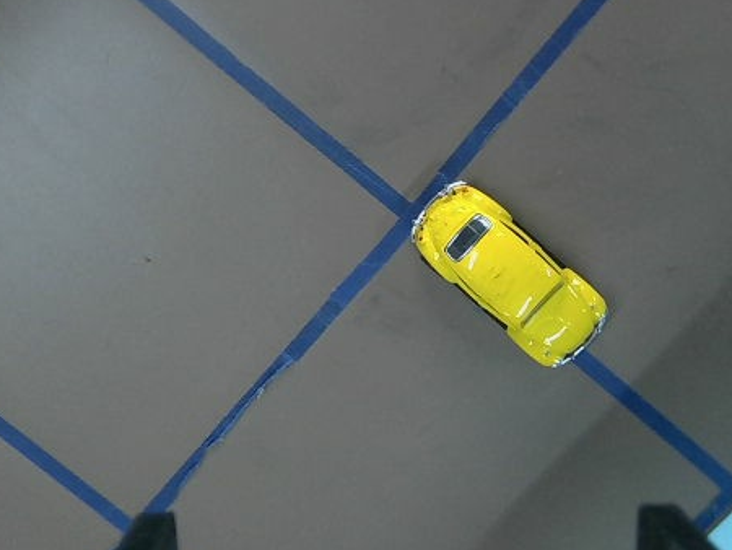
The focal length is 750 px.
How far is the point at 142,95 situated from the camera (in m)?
0.389

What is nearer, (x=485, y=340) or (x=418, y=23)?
(x=418, y=23)

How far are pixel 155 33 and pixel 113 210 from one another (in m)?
0.096

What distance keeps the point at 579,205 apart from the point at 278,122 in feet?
0.544

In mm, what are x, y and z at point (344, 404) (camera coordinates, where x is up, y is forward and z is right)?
(-72, 422, -12)

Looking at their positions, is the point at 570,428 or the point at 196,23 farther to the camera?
the point at 570,428

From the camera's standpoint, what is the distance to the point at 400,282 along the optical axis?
410 mm

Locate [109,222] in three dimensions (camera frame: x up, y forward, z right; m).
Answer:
(0.028, 0.402, -0.138)

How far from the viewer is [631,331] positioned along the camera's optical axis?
1.360 feet

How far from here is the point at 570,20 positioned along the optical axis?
15.02 inches

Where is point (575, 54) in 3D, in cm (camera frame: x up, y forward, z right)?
(11.4, 38.5, 10.8)

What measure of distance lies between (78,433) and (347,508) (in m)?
0.158

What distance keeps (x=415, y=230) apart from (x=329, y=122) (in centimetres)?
7.2

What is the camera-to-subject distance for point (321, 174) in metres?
0.398

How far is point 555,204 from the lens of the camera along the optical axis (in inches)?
15.82

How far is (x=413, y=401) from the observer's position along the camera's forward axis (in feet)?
1.385

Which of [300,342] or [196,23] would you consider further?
[300,342]

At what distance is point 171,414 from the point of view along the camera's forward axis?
1.387ft

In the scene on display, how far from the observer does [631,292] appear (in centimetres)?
41.0

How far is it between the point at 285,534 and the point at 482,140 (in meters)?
0.248

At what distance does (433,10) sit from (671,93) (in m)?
0.130
